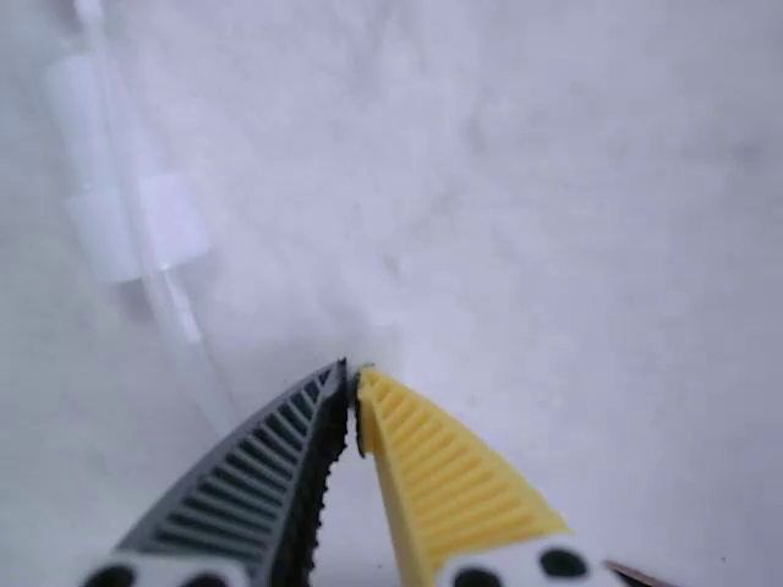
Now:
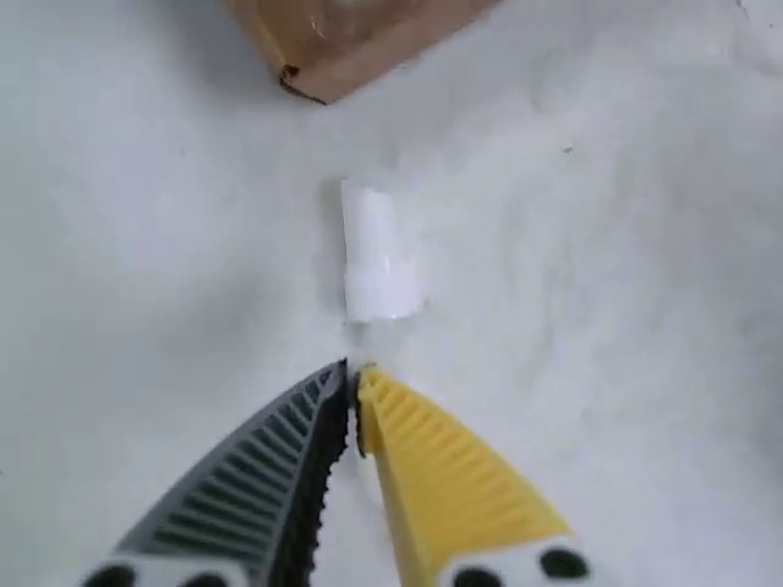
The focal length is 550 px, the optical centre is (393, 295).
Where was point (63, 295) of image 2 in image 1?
out of view
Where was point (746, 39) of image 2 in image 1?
out of view
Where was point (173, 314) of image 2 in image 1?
out of view
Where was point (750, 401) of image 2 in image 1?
[738, 93]
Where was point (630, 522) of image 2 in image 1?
[550, 311]
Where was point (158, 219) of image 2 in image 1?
out of view
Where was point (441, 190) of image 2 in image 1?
out of view
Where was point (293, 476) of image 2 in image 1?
on the gripper
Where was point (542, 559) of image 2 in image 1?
on the gripper
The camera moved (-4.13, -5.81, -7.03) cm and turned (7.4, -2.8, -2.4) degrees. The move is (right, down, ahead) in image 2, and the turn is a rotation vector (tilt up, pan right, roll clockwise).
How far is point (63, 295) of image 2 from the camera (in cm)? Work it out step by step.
Match in image 1: out of view, so can't triangulate
Depth by eye: about 20.2 cm
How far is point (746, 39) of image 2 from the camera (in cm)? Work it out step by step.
Match in image 1: out of view, so can't triangulate
Depth by eye: about 16.3 cm
